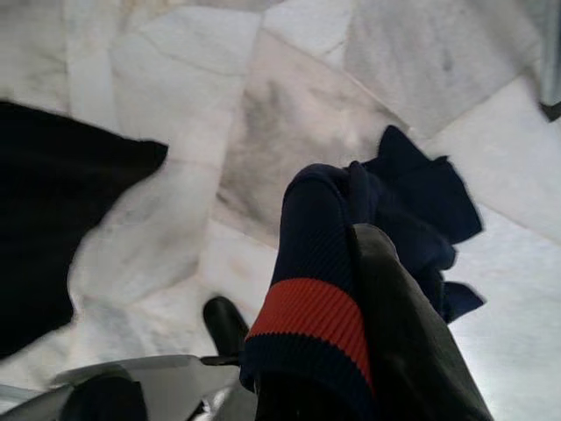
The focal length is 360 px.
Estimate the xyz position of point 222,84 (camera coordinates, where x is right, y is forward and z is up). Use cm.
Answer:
(-11.2, 68.5, 23.5)

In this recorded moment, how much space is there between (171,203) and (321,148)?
0.308m

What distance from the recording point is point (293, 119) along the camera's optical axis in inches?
25.50

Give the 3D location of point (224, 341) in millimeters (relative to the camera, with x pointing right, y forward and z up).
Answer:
(-99, 632, -238)

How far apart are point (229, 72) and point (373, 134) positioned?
0.982 feet

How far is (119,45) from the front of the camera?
29.57 inches

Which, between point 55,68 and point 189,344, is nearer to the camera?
point 189,344

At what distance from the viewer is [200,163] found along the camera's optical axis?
0.687m

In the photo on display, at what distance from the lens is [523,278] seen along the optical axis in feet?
1.852

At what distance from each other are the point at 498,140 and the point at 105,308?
2.560 ft

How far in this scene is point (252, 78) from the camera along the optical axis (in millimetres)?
671

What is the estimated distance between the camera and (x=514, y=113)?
570mm

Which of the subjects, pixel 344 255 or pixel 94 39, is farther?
pixel 94 39

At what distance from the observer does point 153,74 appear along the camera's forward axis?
72.3 centimetres

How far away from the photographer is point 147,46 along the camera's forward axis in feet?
2.397

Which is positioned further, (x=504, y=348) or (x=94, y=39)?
(x=94, y=39)

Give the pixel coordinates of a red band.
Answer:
(316, 316)

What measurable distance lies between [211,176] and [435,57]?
1.456 ft
